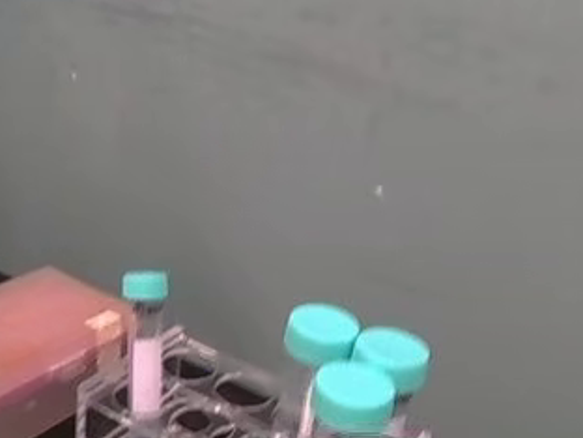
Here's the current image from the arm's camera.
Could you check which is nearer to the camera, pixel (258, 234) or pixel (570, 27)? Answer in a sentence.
Between pixel (258, 234) and pixel (570, 27), the one closer to the camera is pixel (570, 27).

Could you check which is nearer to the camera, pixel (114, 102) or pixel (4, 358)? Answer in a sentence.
Between pixel (114, 102) and pixel (4, 358), the one closer to the camera is pixel (4, 358).

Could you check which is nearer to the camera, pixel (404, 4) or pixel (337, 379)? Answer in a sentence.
Between pixel (404, 4) and pixel (337, 379), the one closer to the camera is pixel (337, 379).

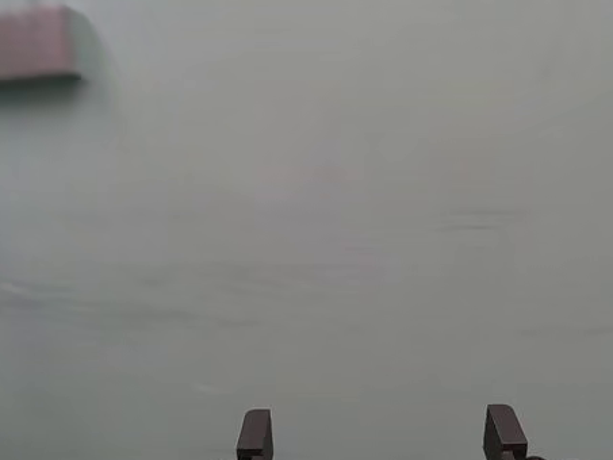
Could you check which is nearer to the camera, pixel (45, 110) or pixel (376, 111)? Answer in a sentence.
Between pixel (45, 110) and pixel (376, 111), the one closer to the camera is pixel (376, 111).

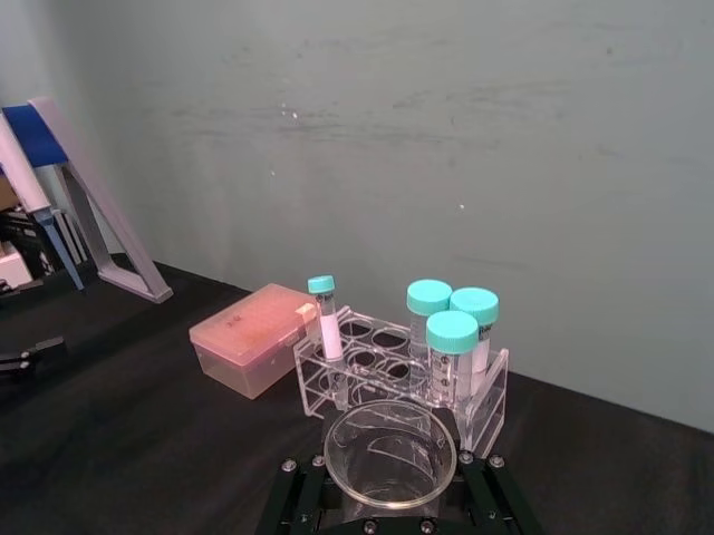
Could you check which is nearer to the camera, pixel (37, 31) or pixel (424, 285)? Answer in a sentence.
Between pixel (37, 31) and pixel (424, 285), the one closer to the camera is pixel (424, 285).

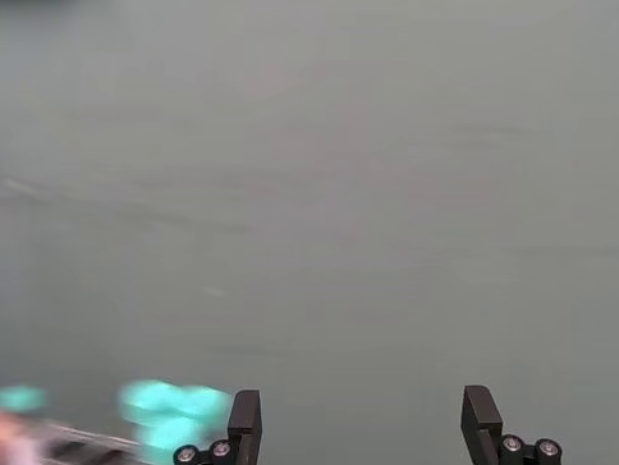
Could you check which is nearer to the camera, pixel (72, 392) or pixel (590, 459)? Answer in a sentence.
Between pixel (72, 392) and pixel (590, 459), the one closer to the camera is pixel (590, 459).

